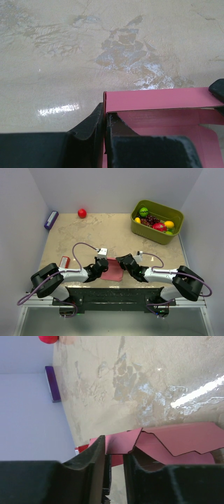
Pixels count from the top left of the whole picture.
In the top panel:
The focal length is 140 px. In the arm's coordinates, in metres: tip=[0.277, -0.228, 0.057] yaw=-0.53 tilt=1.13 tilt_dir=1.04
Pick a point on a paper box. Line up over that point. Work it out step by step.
Paper box: at (157, 100)
Where the gripper would land: (106, 107)
Offset right in the image ≈ 0.043 m
Offset up in the image ≈ 0.001 m
Image right, in the arm's axes = (cos(yaw), sin(yaw)) = (cos(-0.53), sin(-0.53)) = (0.863, -0.506)
Image up, in the arm's axes = (-sin(yaw), cos(yaw)) = (0.506, 0.863)
Move = offset right × image right + offset up × image up = 0.043 × (0.863, -0.506) + 0.001 × (0.506, 0.863) = (0.038, -0.021) m
New position = tip + move = (0.277, -0.228) + (0.038, -0.021) = (0.315, -0.249) m
Length of the move = √(0.038² + (-0.021)²) = 0.043 m
Lined up to begin with (within 0.02 m)? 0.043 ≥ 0.02, so no
